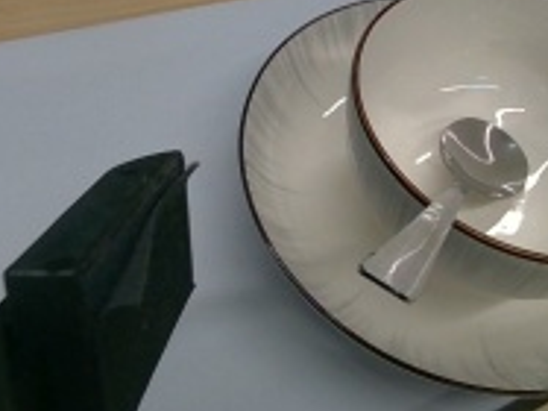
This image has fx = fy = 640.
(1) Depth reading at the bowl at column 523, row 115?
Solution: 23.4 centimeters
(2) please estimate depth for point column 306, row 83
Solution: 25.7 centimeters
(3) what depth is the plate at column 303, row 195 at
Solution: 24.4 centimeters
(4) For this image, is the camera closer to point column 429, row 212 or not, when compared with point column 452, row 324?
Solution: Yes
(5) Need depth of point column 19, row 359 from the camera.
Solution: 6.9 centimeters
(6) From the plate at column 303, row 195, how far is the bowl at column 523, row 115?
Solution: 9.0 centimeters
